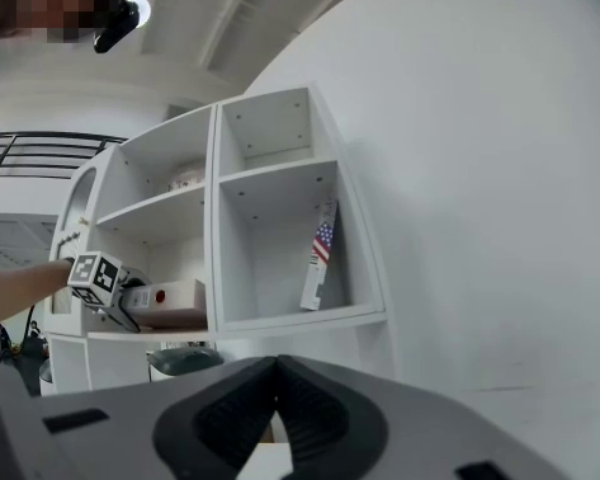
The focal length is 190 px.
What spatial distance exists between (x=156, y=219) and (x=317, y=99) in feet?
1.78

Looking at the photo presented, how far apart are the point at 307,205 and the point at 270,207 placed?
102 millimetres

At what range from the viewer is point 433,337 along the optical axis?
1.206 ft

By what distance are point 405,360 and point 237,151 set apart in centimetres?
78.1

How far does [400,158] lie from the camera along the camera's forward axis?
0.52m

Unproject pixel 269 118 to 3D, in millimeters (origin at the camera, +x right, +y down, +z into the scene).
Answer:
(-90, -393, 562)

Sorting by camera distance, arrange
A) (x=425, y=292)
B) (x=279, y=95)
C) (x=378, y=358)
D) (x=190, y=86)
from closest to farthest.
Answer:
(x=378, y=358), (x=425, y=292), (x=279, y=95), (x=190, y=86)

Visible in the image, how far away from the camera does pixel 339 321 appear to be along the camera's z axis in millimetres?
277

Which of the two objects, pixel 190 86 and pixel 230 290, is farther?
pixel 190 86

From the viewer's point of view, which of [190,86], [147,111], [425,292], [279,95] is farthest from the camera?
[190,86]

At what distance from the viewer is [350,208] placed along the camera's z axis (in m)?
0.35

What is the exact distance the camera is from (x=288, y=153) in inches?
27.46

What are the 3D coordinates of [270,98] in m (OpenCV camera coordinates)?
(-0.077, -0.420, 0.496)

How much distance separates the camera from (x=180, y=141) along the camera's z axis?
1.839 ft

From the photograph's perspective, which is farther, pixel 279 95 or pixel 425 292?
pixel 279 95

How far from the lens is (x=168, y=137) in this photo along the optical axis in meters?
0.53

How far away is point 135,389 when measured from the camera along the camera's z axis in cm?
4.4

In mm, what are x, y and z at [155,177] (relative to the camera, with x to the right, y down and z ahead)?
(-594, -276, 654)

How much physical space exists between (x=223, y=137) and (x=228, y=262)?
342mm

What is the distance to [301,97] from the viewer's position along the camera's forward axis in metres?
0.51

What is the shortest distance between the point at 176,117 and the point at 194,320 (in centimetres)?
60.7

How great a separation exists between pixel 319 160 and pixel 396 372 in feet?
1.33

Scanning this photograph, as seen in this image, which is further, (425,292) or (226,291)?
(425,292)
